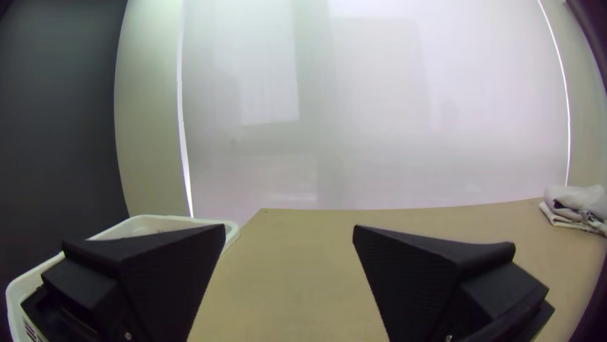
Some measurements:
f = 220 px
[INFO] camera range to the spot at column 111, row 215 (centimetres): 86.5
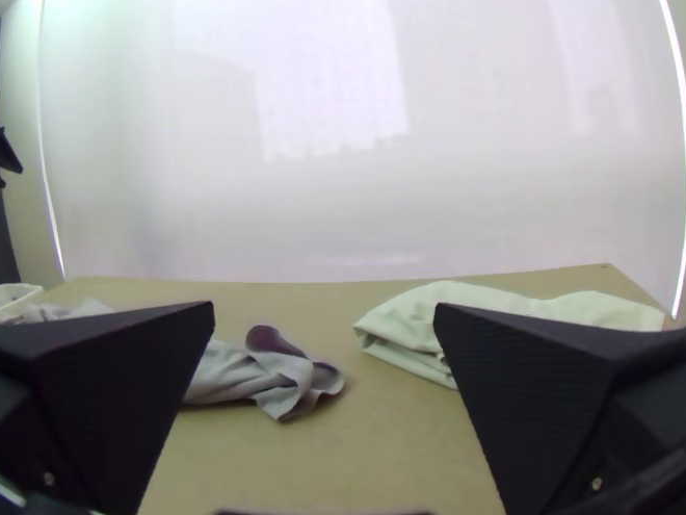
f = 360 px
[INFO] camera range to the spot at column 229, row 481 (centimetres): 21.7
